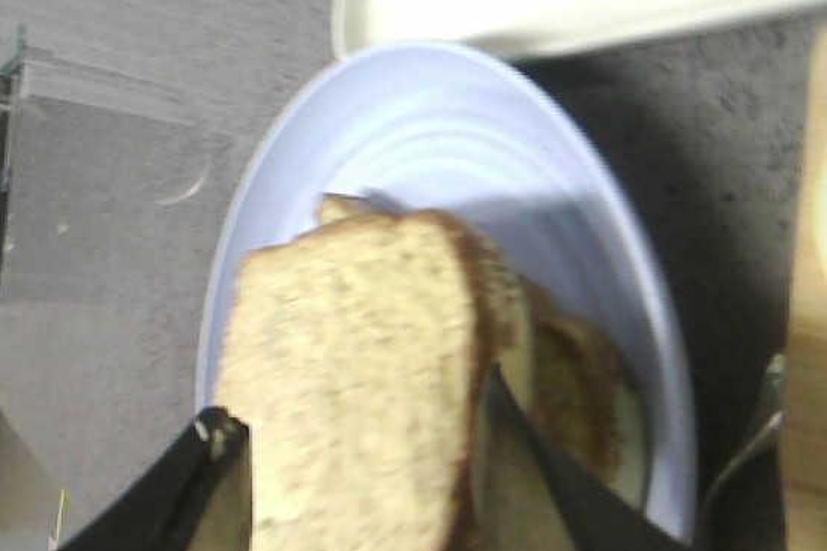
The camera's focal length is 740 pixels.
Gripper pointing at the wooden cutting board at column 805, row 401 with under 1.6 in of offset from its axis? Yes or no?
no
Looking down the gripper's axis, how far ahead of the tips is the bread at column 357, row 347? Round it.
2 in
